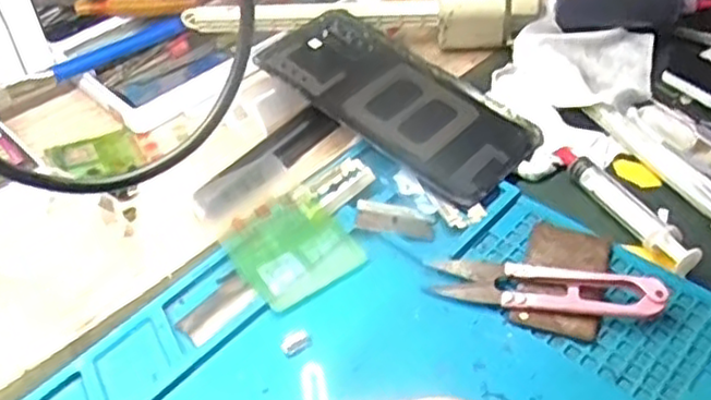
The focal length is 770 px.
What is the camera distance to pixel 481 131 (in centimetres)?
41.6

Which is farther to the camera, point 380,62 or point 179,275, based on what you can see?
point 380,62

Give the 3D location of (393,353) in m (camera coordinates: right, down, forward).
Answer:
(0.016, 0.066, 0.329)

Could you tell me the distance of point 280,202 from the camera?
0.39 m

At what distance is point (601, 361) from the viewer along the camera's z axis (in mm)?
322

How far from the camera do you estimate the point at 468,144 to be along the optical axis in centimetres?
40.9

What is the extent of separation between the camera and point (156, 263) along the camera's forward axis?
372 millimetres

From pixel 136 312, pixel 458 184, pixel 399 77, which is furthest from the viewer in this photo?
pixel 399 77

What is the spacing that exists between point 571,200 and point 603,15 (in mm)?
174

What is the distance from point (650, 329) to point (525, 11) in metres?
0.21

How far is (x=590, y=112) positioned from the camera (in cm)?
43.0

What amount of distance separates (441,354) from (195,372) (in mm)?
104

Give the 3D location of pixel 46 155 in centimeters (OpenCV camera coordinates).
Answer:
(-17.3, -2.5, 43.0)

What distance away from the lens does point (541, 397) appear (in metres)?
0.31

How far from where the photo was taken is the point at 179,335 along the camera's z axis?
0.34 metres

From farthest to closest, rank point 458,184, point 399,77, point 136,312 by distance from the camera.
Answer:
point 399,77 → point 458,184 → point 136,312

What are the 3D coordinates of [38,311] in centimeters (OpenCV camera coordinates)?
(-14.7, 5.2, 35.6)

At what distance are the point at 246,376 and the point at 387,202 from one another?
0.12 meters

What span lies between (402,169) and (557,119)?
3.70 inches

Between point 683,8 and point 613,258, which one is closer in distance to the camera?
point 613,258

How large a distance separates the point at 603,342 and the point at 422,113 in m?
0.16

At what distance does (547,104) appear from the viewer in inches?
16.93

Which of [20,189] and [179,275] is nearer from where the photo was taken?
[179,275]
